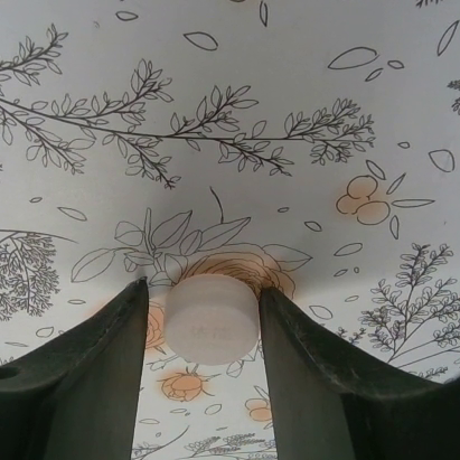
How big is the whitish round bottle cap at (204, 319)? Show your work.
Actual size ≈ 3.0 cm
Edges: (165, 319), (259, 319)
Size in the image = 259 − 165 = 94 px
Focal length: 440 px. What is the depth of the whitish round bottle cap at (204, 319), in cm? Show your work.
Depth = focal length × actual size ÷ size in the image = 440 × 3.0 ÷ 94 = 14.0 cm
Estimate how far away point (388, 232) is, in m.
0.133
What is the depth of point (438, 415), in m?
0.041
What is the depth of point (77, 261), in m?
0.144
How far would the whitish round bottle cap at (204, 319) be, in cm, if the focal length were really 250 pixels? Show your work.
Depth = focal length × actual size ÷ size in the image = 250 × 3.0 ÷ 94 = 8.0 cm
